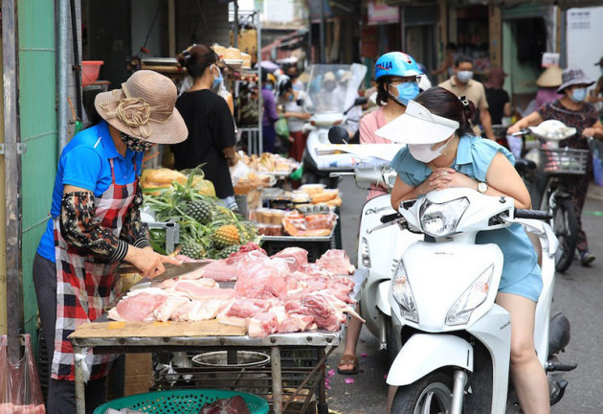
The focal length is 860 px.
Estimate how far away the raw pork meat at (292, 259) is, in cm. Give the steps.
Edges: (271, 257), (307, 257)
True size ≈ 20.1 cm
Size in pixels = 307 − 271 = 36 px
Distance = focal length × true size / size in pixels = 860 × 20.1 / 36 = 480.2 cm
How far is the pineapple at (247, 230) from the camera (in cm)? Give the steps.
Edges: (245, 220), (245, 243)
True size ≈ 17.4 cm
Size in pixels = 243 − 220 = 23 px
Distance = focal length × true size / size in pixels = 860 × 17.4 / 23 = 650.6 cm
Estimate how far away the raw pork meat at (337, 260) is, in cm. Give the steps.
Edges: (316, 260), (353, 274)
True size ≈ 21.4 cm
Size in pixels = √((353 − 316)² + (274 − 260)²) = 40 px
Distance = focal length × true size / size in pixels = 860 × 21.4 / 40 = 460.1 cm
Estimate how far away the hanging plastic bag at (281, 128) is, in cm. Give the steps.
Edges: (281, 117), (281, 136)
True size ≈ 38.9 cm
Size in pixels = 136 − 117 = 19 px
Distance = focal length × true size / size in pixels = 860 × 38.9 / 19 = 1760.7 cm
